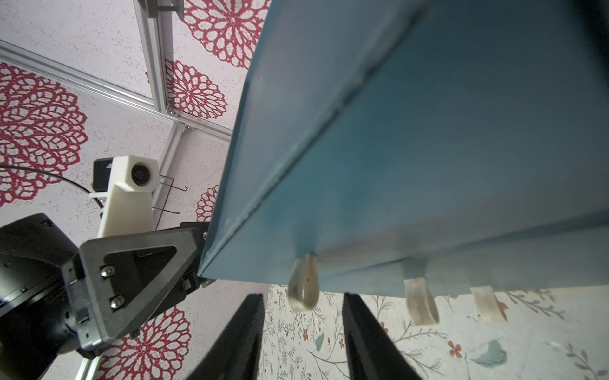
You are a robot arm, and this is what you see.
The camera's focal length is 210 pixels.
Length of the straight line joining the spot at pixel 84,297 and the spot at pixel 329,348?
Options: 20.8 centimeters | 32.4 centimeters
32.4 centimeters
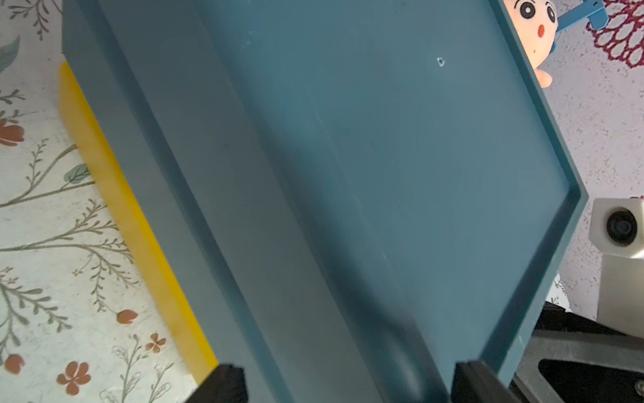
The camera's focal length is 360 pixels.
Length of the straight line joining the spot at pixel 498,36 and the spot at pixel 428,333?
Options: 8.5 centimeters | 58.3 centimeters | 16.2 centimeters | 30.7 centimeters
16.2 centimeters
